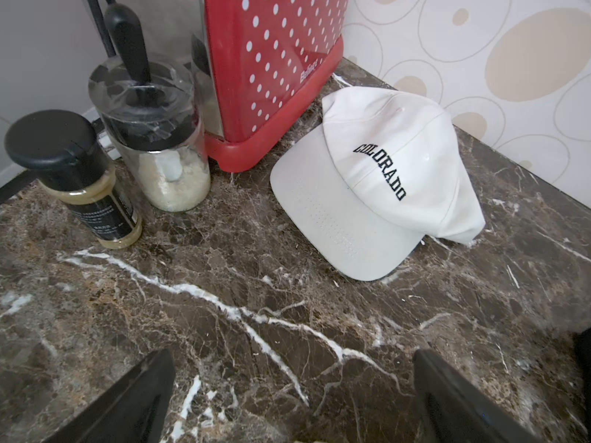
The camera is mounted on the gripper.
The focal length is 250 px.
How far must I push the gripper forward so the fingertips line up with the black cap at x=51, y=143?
7.6 cm
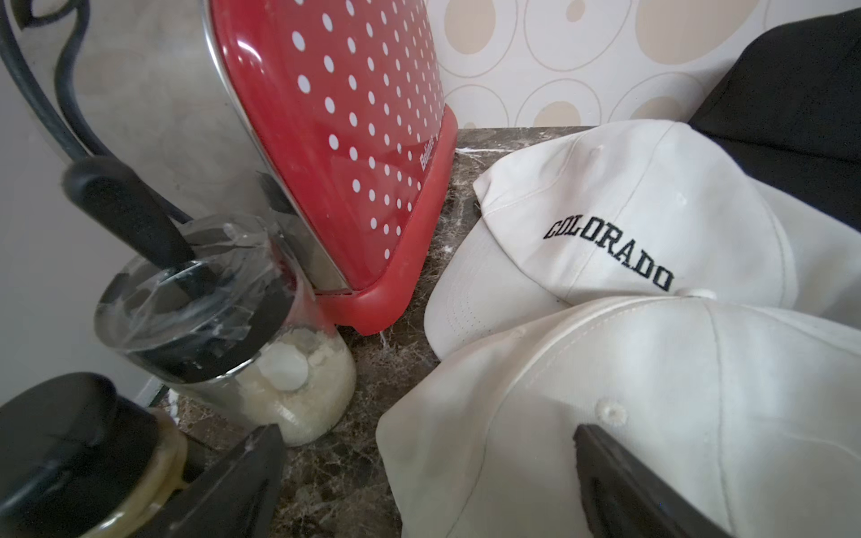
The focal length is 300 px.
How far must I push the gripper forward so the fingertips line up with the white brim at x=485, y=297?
10.7 cm
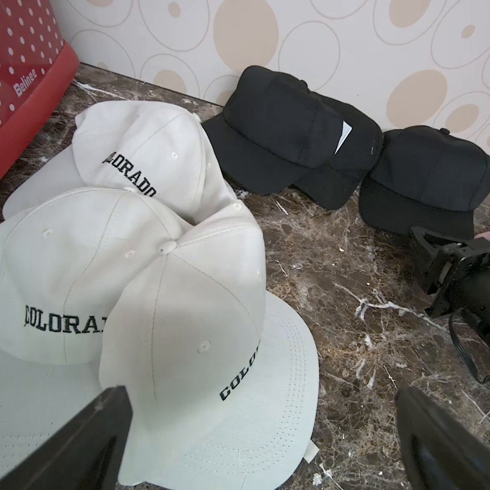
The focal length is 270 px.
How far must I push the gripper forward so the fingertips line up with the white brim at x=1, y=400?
7.1 cm
